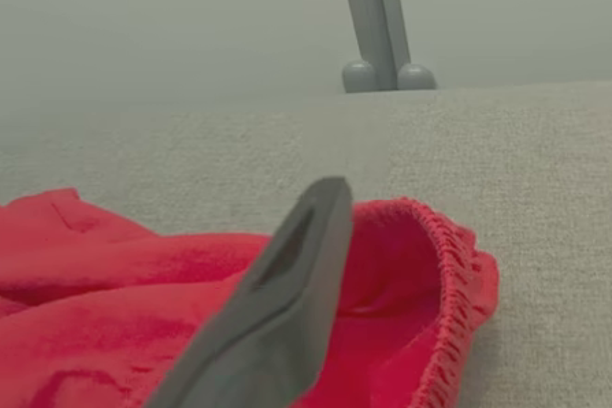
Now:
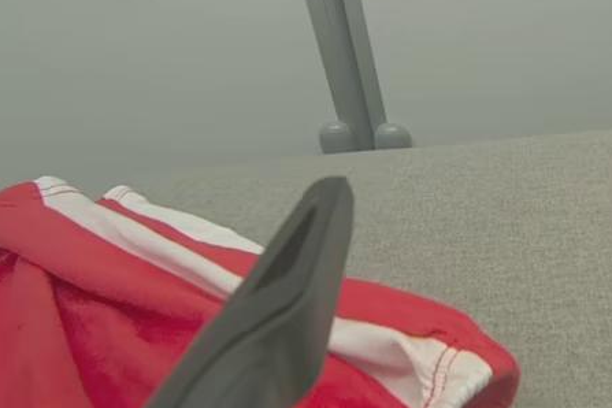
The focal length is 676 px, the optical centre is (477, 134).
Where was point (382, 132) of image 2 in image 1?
[406, 72]
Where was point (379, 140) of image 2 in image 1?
[403, 80]
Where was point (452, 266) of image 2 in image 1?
[492, 209]
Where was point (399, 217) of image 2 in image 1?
[436, 158]
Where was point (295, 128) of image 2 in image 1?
[317, 65]
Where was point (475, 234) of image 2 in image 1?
[514, 179]
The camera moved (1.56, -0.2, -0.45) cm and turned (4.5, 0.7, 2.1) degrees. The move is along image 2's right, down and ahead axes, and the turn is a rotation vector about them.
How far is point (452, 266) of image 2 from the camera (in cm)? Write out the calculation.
Same point in image 1: (492, 209)
Lens distortion: small
With the camera's turn undone = (492, 209) rotated by (-4.5, -0.7, -2.1) degrees = (488, 263)
Parallax in x = 488 - 452 = 36 px
Pixels from centre = 488 - 477 = 11 px
Depth = (focal length * move right - pixels from centre * move ahead) / parallax = (676 * 1.56 - 11 * (-0.45)) / 36 = (1054.56 - (-4.95)) / 36 = 1059.51 / 36 = 29.4 cm
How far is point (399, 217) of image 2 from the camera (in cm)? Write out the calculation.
Same point in image 1: (436, 158)
Lens distortion: small
With the camera's turn undone = (436, 158) rotated by (-4.5, -0.7, -2.1) degrees = (429, 213)
Parallax in x = 429 - 399 = 30 px
Pixels from centre = 429 - 477 = -48 px
Depth = (focal length * move right - pixels from centre * move ahead) / parallax = (676 * 1.56 - (-48) * (-0.45)) / 30 = (1054.56 - 21.6) / 30 = 1032.96 / 30 = 34.4 cm
